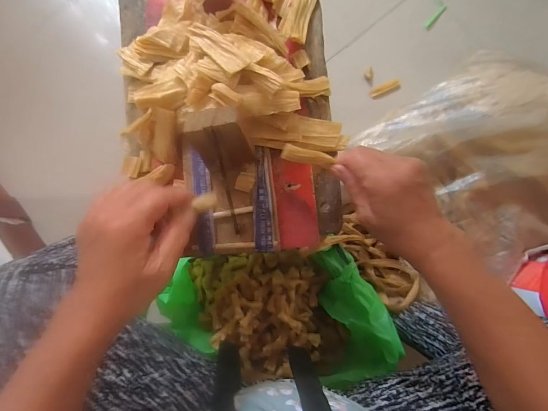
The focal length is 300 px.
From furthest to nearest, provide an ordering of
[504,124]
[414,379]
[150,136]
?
[504,124] → [414,379] → [150,136]

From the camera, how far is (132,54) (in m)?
0.331

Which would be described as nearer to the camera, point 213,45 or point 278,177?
point 213,45

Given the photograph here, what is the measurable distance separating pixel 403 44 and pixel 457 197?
446 mm

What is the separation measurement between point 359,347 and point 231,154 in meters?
0.460

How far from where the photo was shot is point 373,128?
677 millimetres

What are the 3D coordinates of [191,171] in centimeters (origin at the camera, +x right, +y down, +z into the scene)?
(-8.2, -3.4, 29.9)

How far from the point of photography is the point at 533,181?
1.915 feet

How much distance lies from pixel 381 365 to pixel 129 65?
1.910 ft

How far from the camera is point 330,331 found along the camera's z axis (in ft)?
2.062

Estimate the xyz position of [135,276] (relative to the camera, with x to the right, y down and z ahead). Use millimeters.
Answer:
(-102, 52, 220)

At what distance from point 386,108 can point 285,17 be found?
0.515m

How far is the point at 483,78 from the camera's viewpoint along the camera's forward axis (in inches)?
24.57

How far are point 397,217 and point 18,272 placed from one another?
15.28 inches

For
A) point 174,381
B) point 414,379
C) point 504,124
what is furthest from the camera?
point 504,124

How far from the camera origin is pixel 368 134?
2.222 ft

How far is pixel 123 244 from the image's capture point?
215 millimetres

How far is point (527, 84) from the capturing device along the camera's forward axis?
0.579 meters

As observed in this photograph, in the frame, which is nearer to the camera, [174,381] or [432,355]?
[174,381]

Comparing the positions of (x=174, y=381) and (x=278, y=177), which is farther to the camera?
(x=174, y=381)

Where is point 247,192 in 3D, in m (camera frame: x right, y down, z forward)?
(-0.026, -0.012, 0.298)

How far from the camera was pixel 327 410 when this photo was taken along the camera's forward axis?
1.019 feet

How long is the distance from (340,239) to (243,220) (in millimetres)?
306
